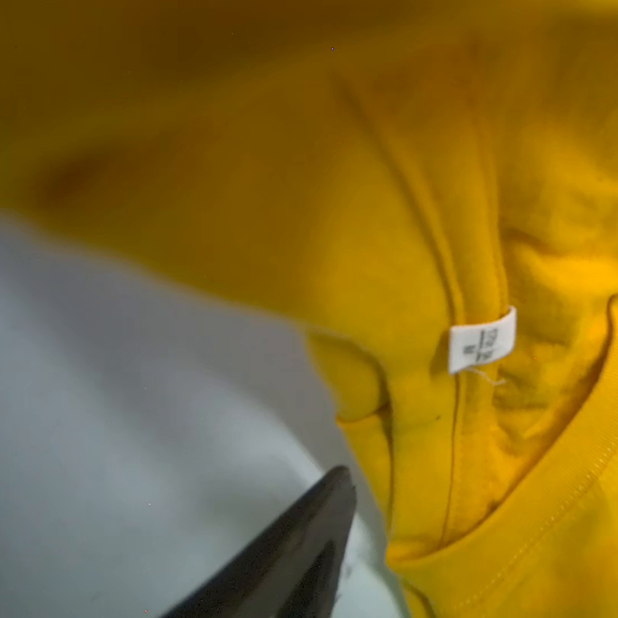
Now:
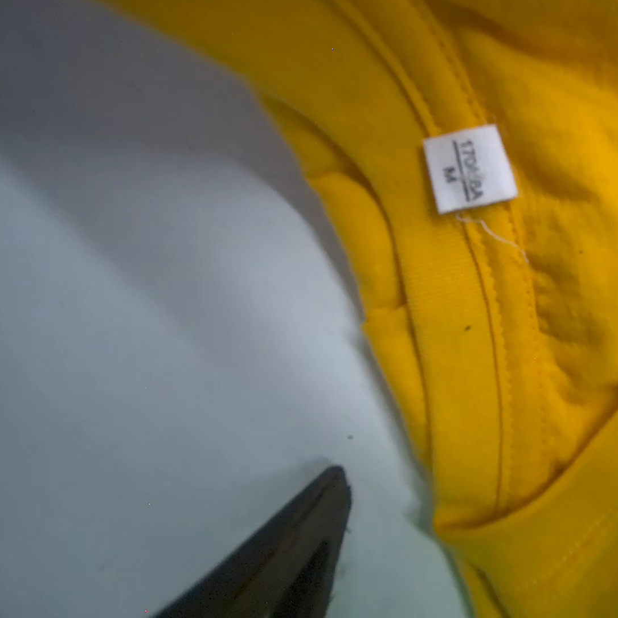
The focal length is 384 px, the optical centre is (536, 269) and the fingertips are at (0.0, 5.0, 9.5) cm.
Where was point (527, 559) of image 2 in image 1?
[463, 581]
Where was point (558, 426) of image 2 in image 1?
[496, 474]
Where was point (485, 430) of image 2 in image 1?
[438, 482]
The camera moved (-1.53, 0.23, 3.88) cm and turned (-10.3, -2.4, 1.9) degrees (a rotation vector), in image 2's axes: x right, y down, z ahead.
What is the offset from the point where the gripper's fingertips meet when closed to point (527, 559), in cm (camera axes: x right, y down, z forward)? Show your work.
Same point in image 1: (463, 581)
Lens distortion: small
Corrected for the turn = (463, 581) rotated by (10.3, 2.4, -1.9) degrees = (495, 480)
Parallax in y = 480 - 559 = -79 px
Pixels from centre = 480 - 269 = 211 px
Depth = (focal length * move down - pixels from centre * move ahead) / parallax = (384 * 0.23 - 211 * 3.88) / (-79) = (88.32 - 818.68) / (-79) = -730.36 / (-79) = 9.2 cm
Right of the camera ~ -0.2 cm
Down from the camera ~ 6.5 cm
Offset = (right, down, depth) - fingertips = (-0.2, 6.5, 9.2) - (0.0, 5.0, 9.5) = (-0.2, 1.5, -0.3) cm
Between the fingers? maybe
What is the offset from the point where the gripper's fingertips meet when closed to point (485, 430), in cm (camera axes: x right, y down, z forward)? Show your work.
Same point in image 1: (438, 482)
Lens distortion: small, but non-square pixels can throw off triangulation
Depth by eye ~ 9.5 cm
Right of the camera ~ -1.3 cm
Down from the camera ~ 3.7 cm
Offset = (right, down, depth) - fingertips = (-1.3, 3.7, 9.5) - (0.0, 5.0, 9.5) = (-1.3, -1.3, 0.0) cm
Between the fingers? maybe
